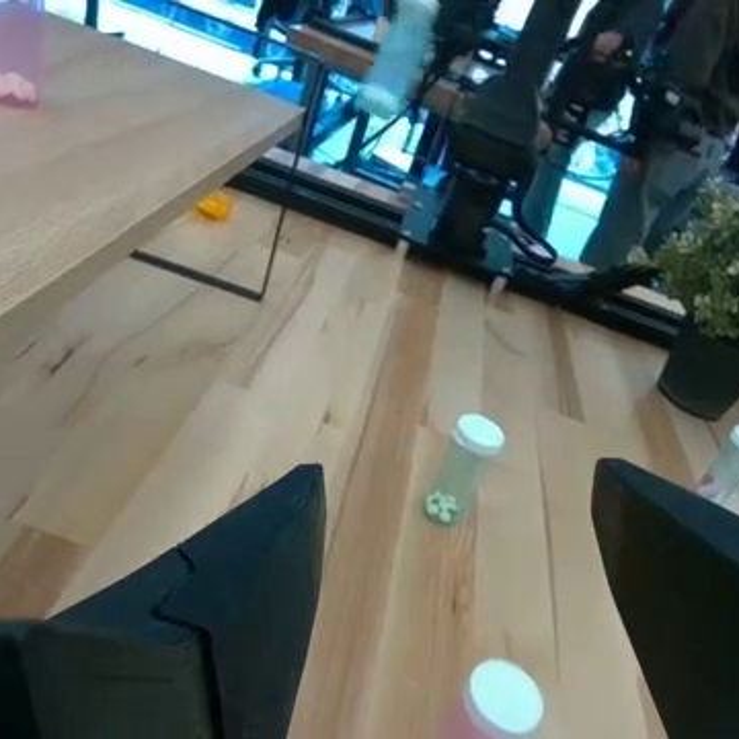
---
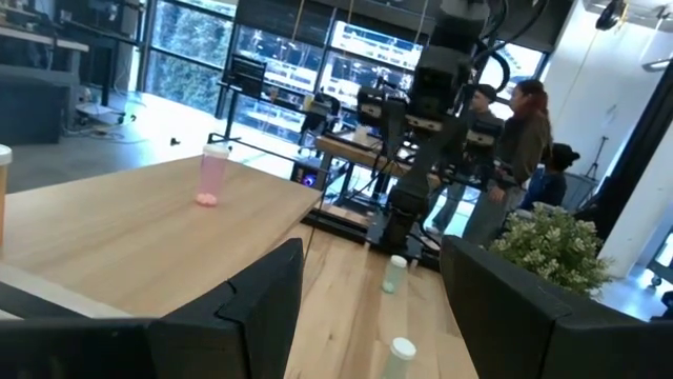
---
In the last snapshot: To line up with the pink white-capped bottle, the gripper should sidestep left.
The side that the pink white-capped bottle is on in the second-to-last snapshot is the left.
